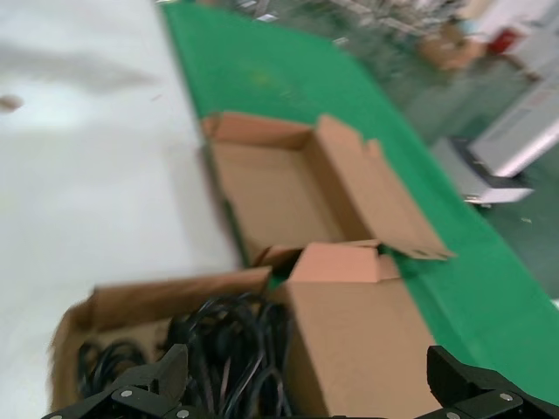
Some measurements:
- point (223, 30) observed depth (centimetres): 81.2
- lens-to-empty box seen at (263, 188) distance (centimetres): 52.6
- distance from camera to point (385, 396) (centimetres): 37.3
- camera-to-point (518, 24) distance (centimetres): 558.6
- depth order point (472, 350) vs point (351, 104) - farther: point (351, 104)
